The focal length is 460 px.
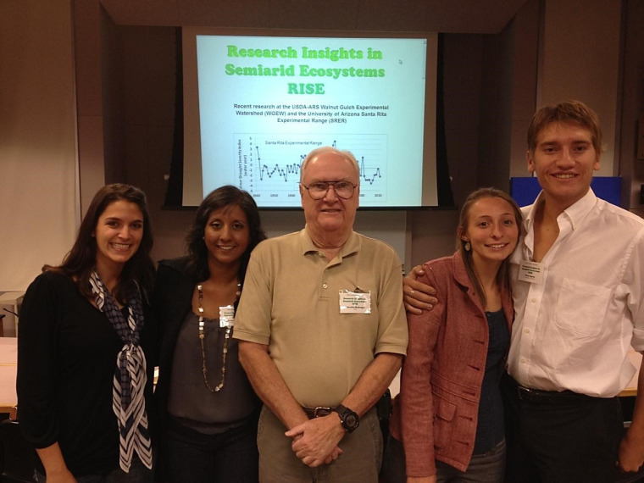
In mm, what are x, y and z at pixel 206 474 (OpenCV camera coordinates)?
(-405, 818, 1602)

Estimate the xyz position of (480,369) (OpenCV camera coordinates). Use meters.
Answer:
(0.52, 0.41, 1.49)

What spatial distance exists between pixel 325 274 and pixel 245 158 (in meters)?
2.89

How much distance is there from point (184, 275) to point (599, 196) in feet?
12.0

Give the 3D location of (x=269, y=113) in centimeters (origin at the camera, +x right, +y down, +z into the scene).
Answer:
(-47, -116, 414)

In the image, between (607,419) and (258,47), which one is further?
(258,47)

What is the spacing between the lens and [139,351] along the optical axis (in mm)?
1556

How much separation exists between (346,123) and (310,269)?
293cm

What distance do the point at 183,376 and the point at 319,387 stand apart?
512mm

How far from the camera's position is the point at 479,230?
1.53m

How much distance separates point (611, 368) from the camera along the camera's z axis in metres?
1.46

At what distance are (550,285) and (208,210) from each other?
1229 mm

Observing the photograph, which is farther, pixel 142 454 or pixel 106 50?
pixel 106 50

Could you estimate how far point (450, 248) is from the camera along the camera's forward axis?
4.81 meters

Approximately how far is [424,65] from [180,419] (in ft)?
12.1

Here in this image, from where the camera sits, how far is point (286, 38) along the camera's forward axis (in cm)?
407

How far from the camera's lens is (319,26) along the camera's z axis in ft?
13.3

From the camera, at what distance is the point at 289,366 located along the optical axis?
145 cm

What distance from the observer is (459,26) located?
411 cm

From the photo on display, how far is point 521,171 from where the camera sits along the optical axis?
4102 millimetres

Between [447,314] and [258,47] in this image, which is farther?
[258,47]
